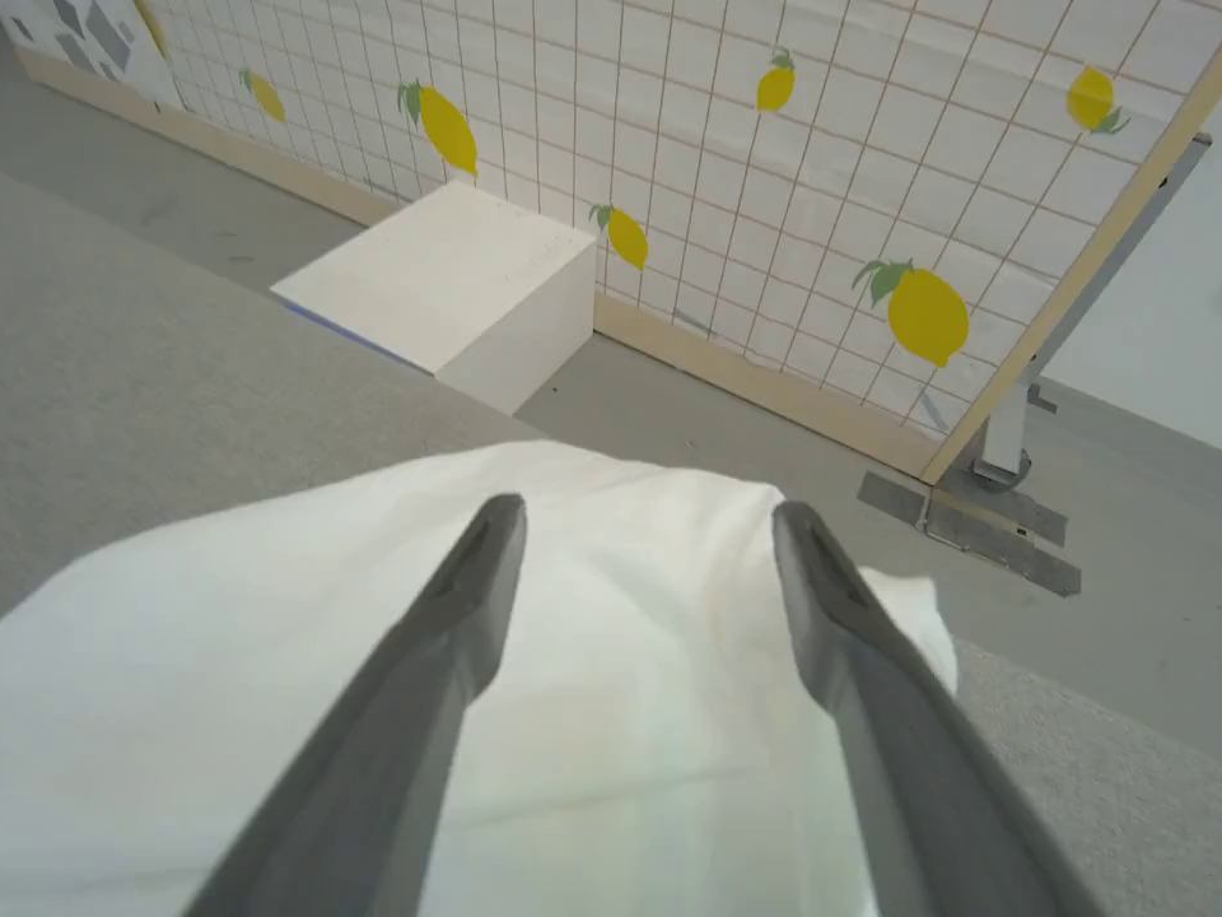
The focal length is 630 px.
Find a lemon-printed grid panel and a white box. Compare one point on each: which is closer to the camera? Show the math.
Lemon-printed grid panel: pixel (828, 126), depth ≈ 53.8 cm
White box: pixel (444, 273), depth ≈ 68.6 cm
Comparison: 53.8 < 68.6
Closer to the camera: lemon-printed grid panel
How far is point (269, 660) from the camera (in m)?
0.17
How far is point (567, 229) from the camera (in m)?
0.75
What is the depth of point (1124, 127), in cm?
43.4
